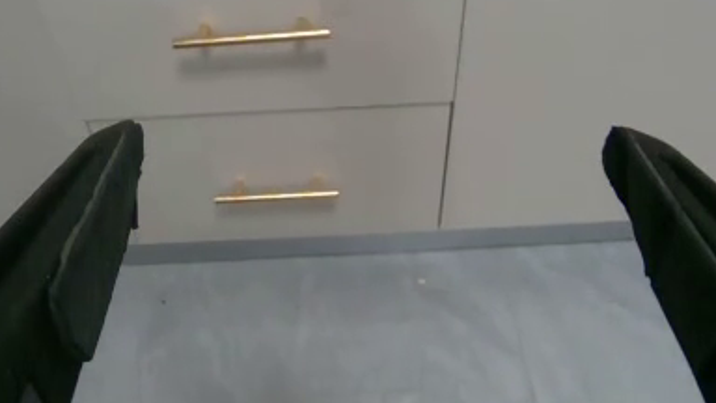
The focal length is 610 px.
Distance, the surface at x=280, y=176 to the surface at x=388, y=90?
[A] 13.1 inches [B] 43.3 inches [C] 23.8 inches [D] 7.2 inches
D
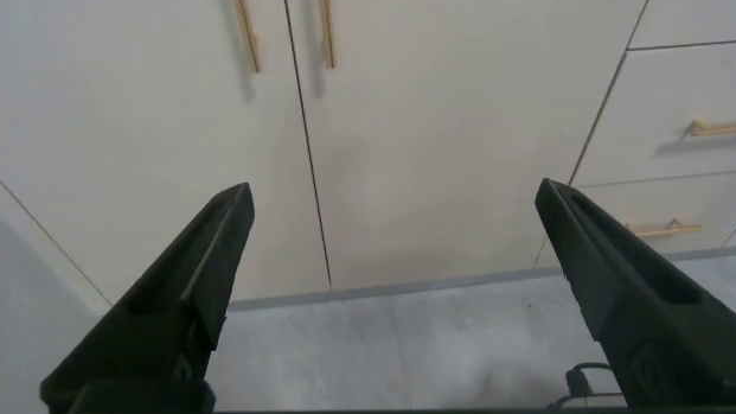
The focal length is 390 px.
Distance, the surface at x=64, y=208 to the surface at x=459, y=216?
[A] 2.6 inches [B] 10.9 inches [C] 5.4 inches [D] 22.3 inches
D
